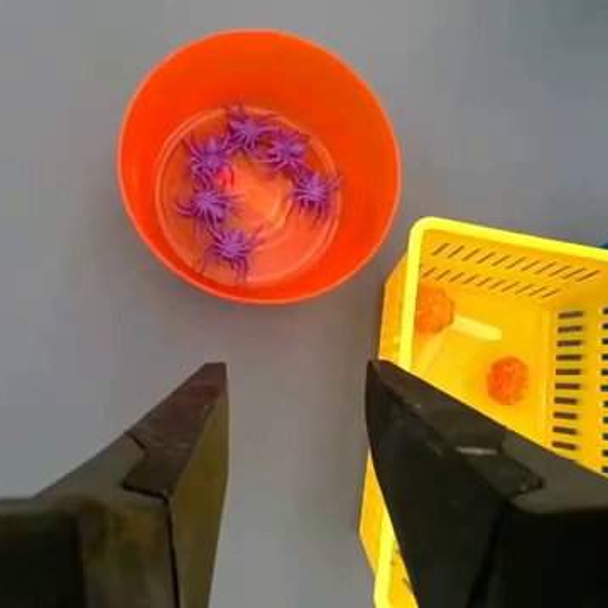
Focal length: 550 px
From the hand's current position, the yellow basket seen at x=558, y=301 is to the right.
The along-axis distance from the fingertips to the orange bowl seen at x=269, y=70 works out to 17.5 centimeters.
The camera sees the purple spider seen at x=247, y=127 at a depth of 26.5 centimeters.
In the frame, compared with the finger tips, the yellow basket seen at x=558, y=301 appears higher.
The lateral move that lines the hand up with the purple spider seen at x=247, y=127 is 0.8 centimeters left.
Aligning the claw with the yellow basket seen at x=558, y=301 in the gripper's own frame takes 14.5 centimeters right and 3.7 centimeters down.
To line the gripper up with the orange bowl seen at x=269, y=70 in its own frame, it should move 0.2 centimeters right and 6.8 centimeters up.
